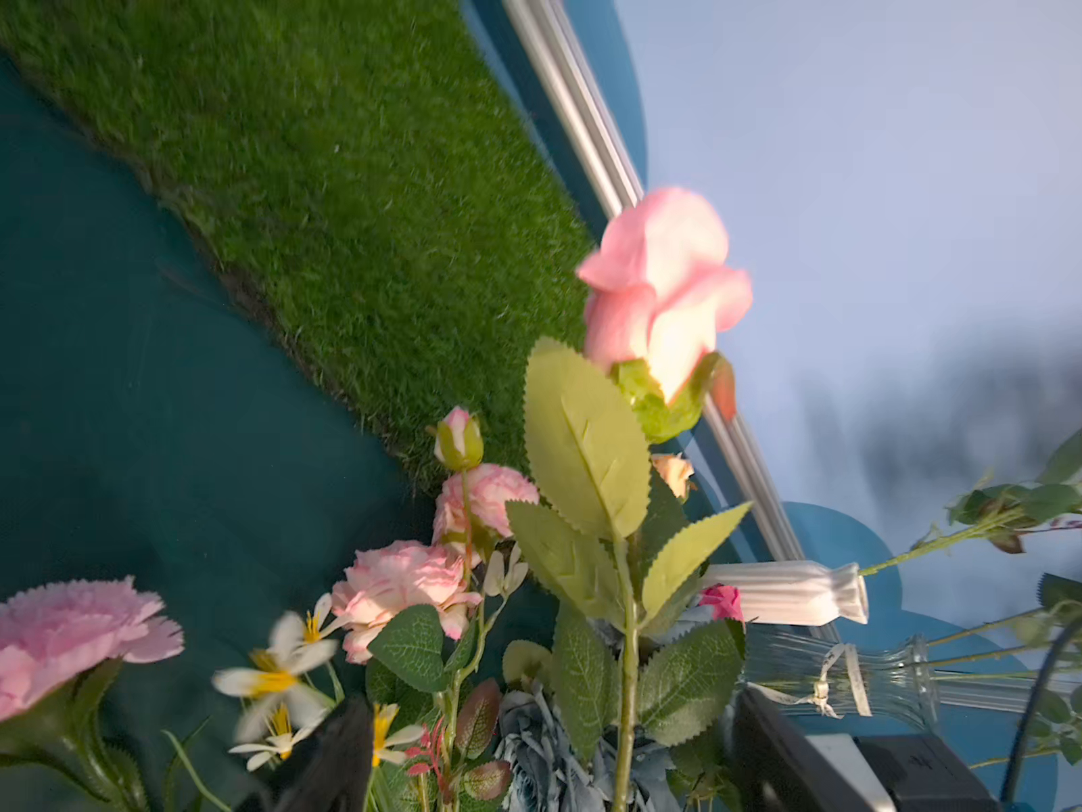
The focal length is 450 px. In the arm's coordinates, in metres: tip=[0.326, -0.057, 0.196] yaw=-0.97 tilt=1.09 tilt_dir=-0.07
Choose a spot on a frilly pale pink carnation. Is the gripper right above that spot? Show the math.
Frilly pale pink carnation: at (22, 630)
Where the gripper would land: (252, 640)
Error right in the image: about -0.072 m
Error up in the image: about 0.010 m
Image right, in the arm's axes = (cos(yaw), sin(yaw)) = (cos(-0.97), sin(-0.97)) = (0.565, -0.825)
Image up, in the arm's axes = (-sin(yaw), cos(yaw)) = (0.825, 0.565)
Move = error right * image right + error up * image up = -0.072 * (0.565, -0.825) + 0.010 * (0.825, 0.565) = (-0.032, 0.065) m
Target = tip + move = (0.326, -0.057) + (-0.032, 0.065) = (0.294, 0.008) m
Length of the move = sqrt((-0.032)^2 + 0.065^2) = 0.072 m
Lined up (within 0.02 m)? 0.072 >= 0.02, so no
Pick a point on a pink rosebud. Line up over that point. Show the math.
Pink rosebud: at (401, 576)
Where the gripper would land: (252, 640)
Error right in the image: about 0.050 m
Error up in the image: about 0.025 m
Image right, in the arm's axes = (cos(yaw), sin(yaw)) = (cos(-0.97), sin(-0.97)) = (0.565, -0.825)
Image up, in the arm's axes = (-sin(yaw), cos(yaw)) = (0.825, 0.565)
Move = error right * image right + error up * image up = 0.050 * (0.565, -0.825) + 0.025 * (0.825, 0.565) = (0.049, -0.027) m
Target = tip + move = (0.326, -0.057) + (0.049, -0.027) = (0.375, -0.084) m
Length of the move = sqrt(0.049^2 + (-0.027)^2) = 0.056 m
Lined up to begin with (within 0.02 m)? 0.056 >= 0.02, so no
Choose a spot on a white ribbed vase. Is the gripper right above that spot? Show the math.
White ribbed vase: at (798, 593)
Where the gripper would land: (252, 640)
Error right in the image: about 0.407 m
Error up in the image: about 0.015 m
Image right, in the arm's axes = (cos(yaw), sin(yaw)) = (cos(-0.97), sin(-0.97)) = (0.565, -0.825)
Image up, in the arm's axes = (-sin(yaw), cos(yaw)) = (0.825, 0.565)
Move = error right * image right + error up * image up = 0.407 * (0.565, -0.825) + 0.015 * (0.825, 0.565) = (0.242, -0.327) m
Target = tip + move = (0.326, -0.057) + (0.242, -0.327) = (0.568, -0.384) m
Length of the move = sqrt(0.242^2 + (-0.327)^2) = 0.407 m
Lined up (within 0.02 m)? 0.407 >= 0.02, so no
